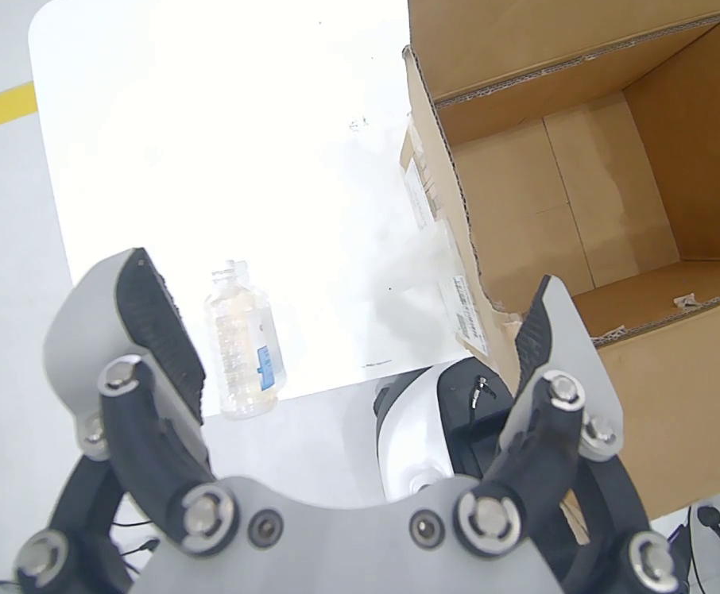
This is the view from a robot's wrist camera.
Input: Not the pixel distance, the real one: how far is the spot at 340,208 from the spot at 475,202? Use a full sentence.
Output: From the spot at 340,208 to the spot at 475,202 it is 6.6 in.
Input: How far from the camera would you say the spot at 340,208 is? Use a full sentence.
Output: From where the picture was taken, the spot at 340,208 is about 18.5 in away.
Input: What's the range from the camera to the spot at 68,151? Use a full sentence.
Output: The estimated depth of the spot at 68,151 from the camera is 18.2 in.
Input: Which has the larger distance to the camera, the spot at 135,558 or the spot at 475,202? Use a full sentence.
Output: Of the spot at 135,558 and the spot at 475,202, the one sitting further away is the spot at 135,558.
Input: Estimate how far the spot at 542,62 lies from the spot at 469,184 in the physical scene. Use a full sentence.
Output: Measured in 3D, the distance from the spot at 469,184 to the spot at 542,62 is 7.0 in.
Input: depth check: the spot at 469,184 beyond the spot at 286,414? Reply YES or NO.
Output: NO
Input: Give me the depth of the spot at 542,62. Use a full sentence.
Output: In this image, the depth of the spot at 542,62 is roughly 11.5 in.
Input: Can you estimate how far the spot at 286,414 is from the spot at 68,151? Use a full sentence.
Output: The distance from the spot at 68,151 to the spot at 286,414 is 33.6 in.
